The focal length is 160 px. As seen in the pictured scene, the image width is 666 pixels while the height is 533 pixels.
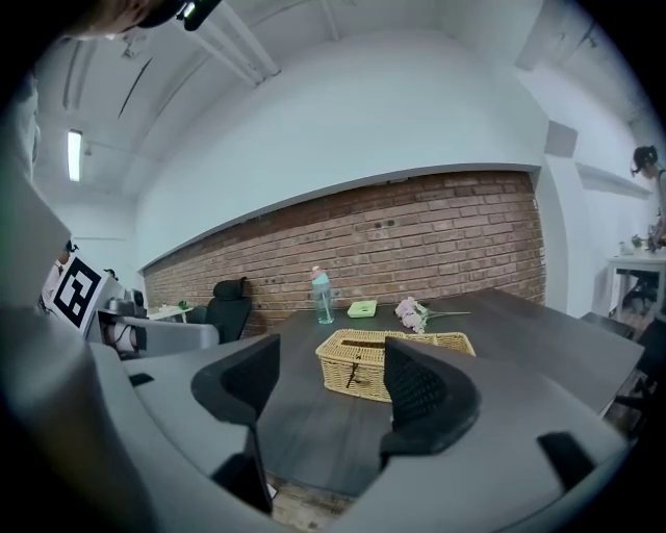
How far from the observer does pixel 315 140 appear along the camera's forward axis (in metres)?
0.78

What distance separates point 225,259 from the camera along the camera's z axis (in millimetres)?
1197

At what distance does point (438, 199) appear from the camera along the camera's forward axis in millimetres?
734

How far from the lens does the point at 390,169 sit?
0.68 meters

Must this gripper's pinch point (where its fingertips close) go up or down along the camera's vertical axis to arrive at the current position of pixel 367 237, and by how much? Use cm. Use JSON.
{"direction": "up", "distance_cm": 19.1}

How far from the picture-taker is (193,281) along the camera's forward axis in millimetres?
1390

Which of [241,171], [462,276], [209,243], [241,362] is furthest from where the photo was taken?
[209,243]

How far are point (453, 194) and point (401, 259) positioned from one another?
1.588ft

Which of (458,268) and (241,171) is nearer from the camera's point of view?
(458,268)

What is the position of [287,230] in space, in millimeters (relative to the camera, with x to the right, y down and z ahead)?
(-285, -210, 1002)

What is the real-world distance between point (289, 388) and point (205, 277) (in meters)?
1.51

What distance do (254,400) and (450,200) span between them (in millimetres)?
1041

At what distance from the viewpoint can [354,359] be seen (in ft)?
0.89

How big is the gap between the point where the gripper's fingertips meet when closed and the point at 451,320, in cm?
63.2

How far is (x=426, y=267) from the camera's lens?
0.78 metres

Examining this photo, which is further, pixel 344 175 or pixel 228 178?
pixel 228 178

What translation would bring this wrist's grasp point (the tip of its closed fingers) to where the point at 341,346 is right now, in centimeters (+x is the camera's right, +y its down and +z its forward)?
(3.1, 13.7, 22.5)

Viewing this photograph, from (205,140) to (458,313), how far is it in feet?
7.80

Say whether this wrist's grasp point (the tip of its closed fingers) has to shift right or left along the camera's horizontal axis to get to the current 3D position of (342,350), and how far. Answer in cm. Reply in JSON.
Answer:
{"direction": "right", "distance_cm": 3.2}

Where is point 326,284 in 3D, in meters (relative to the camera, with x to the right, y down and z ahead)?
(-0.023, 0.103, 0.720)

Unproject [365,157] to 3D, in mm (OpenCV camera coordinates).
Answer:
(178, -537, 710)

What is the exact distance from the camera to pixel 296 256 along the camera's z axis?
0.99 metres

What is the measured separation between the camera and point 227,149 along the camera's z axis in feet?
3.24

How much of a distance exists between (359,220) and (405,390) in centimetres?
87.0

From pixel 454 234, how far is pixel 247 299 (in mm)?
1299

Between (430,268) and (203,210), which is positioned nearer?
(430,268)

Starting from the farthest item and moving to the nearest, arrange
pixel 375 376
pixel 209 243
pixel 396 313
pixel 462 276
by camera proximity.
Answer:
pixel 209 243, pixel 462 276, pixel 396 313, pixel 375 376
